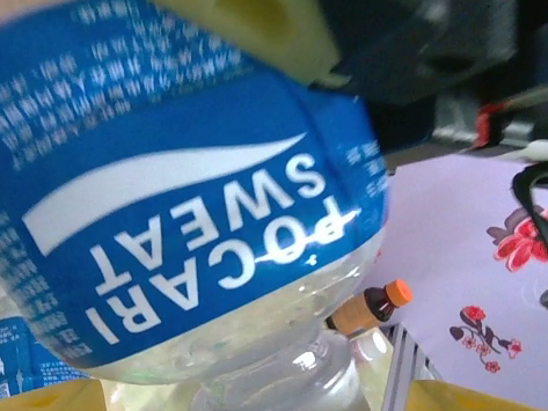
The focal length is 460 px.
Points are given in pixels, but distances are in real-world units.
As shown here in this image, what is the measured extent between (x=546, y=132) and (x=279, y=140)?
0.07 meters

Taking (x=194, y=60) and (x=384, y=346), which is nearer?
(x=194, y=60)

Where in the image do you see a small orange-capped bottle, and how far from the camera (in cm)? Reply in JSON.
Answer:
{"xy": [371, 306], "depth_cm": 52.0}

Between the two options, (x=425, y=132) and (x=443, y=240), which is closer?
(x=425, y=132)

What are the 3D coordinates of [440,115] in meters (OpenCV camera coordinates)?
(0.025, -0.014, 0.071)

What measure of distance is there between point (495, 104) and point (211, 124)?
0.05m

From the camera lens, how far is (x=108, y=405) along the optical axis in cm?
28.9

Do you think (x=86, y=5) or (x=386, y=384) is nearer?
(x=86, y=5)

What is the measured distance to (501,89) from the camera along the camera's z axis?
7.2 centimetres

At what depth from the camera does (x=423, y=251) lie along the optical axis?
0.67 metres

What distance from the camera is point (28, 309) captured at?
59 millimetres

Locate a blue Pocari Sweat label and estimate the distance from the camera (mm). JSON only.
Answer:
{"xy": [156, 186], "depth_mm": 54}

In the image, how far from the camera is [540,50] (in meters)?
0.07

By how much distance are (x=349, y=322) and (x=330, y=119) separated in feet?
1.63

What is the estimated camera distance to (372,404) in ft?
1.75

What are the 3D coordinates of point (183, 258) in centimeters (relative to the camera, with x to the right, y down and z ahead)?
(-1.1, 0.7, 5.5)

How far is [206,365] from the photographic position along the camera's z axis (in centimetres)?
6.6

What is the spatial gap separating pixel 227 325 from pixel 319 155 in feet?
0.08

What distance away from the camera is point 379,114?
0.262 feet
